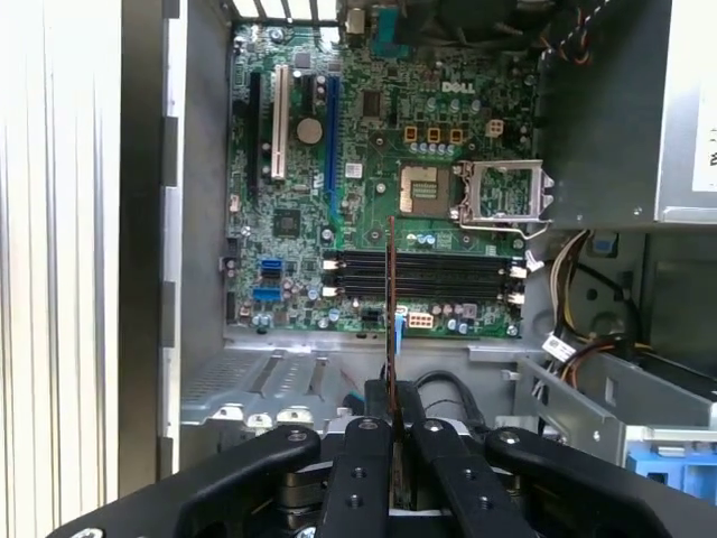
What is the distance between the CPU socket near (431,191) and pixel (188,418), measured point to point?
(A) 1.082 meters
(B) 0.244 meters
(C) 0.513 meters
(D) 2.279 meters
(B) 0.244 meters
distance camera the CPU socket near (431,191)
(A) 0.595 meters
(B) 0.218 meters
(C) 0.984 meters
(D) 0.360 meters
(D) 0.360 meters
What depth would a depth sensor at the camera report for pixel (353,91)?
(A) 0.354 meters
(B) 0.210 meters
(C) 0.596 meters
(D) 1.005 meters
(A) 0.354 meters
